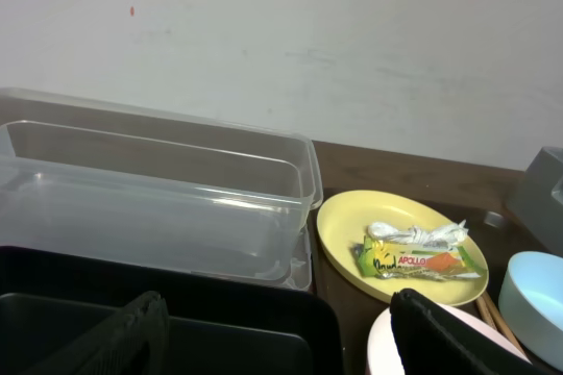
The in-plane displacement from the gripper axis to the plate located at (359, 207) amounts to 10.4 cm to the right and 13.9 cm down.
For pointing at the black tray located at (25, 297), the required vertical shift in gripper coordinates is down.
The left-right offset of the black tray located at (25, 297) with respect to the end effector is 19.2 cm to the left.
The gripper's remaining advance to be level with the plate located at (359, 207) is 30.4 cm.
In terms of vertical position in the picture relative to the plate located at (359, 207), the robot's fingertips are further down.
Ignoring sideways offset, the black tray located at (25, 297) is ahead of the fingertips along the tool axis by 12.3 cm.
